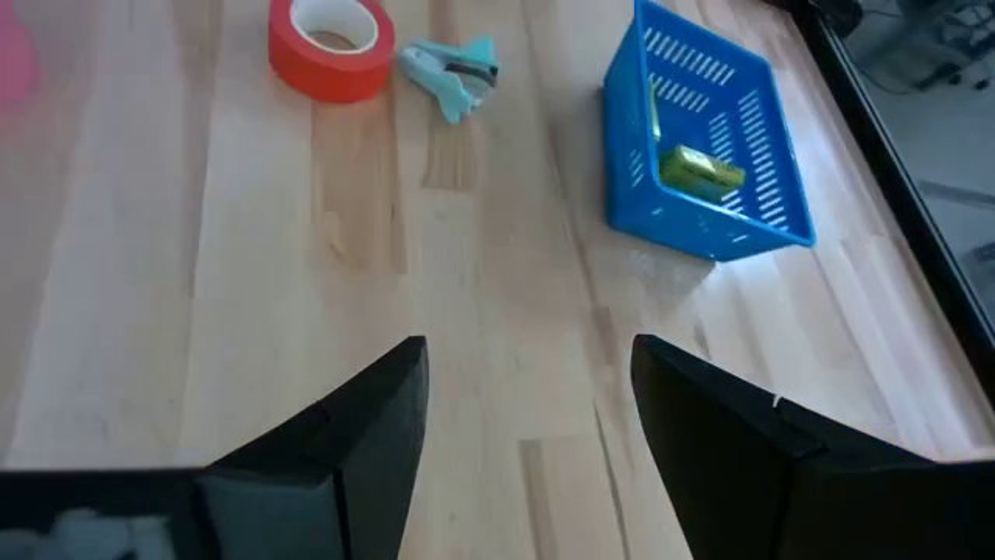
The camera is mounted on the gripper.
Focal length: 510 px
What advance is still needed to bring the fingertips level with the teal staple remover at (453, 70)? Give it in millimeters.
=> 213mm
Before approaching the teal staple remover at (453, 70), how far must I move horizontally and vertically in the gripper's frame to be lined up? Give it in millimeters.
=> left: 35mm; up: 66mm
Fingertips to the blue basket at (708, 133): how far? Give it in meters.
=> 0.327m
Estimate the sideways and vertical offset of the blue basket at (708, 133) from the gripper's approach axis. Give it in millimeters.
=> right: 145mm; up: 26mm
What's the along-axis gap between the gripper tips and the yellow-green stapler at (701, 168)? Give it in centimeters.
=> 22.1cm
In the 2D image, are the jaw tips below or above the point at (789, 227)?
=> below
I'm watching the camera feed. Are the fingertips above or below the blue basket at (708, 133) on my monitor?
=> below
